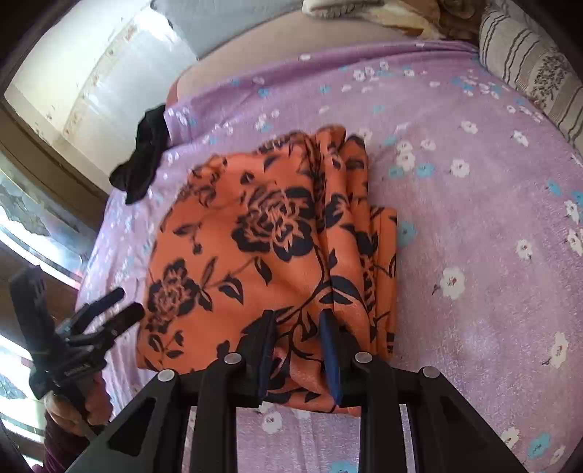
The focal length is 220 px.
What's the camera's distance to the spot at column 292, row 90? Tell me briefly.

The distance from the camera to the spot at column 292, row 90 is 14.5 inches.

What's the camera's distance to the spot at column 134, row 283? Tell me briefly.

The distance from the camera to the spot at column 134, row 283 is 12.7 inches.

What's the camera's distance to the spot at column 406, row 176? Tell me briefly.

The distance from the camera to the spot at column 406, row 176 is 7.3 inches.

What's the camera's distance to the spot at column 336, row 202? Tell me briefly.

The distance from the camera to the spot at column 336, row 202 is 5.9 inches.

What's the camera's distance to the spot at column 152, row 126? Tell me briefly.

The distance from the camera to the spot at column 152, row 126 is 19.9 inches.

